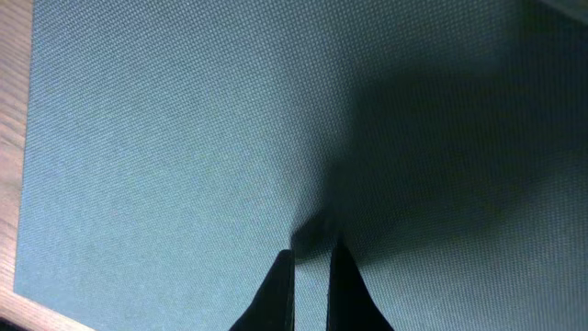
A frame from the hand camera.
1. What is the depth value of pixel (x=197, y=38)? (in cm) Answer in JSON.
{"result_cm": 7.8}
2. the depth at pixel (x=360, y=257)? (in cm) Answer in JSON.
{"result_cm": 9.8}
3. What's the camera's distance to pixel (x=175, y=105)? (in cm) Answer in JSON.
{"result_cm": 8.7}
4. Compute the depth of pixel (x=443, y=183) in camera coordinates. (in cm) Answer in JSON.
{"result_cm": 8.4}
